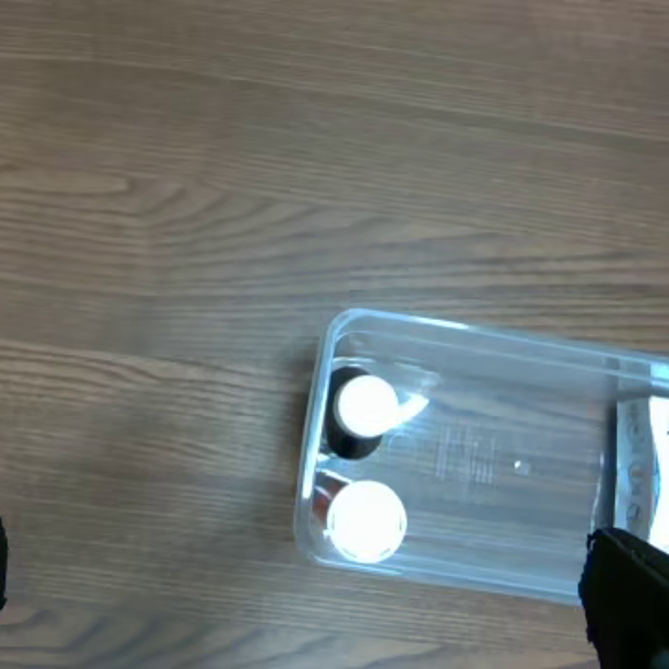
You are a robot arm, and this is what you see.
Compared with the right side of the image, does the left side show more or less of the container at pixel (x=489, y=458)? less
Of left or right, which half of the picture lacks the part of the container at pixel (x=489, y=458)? left
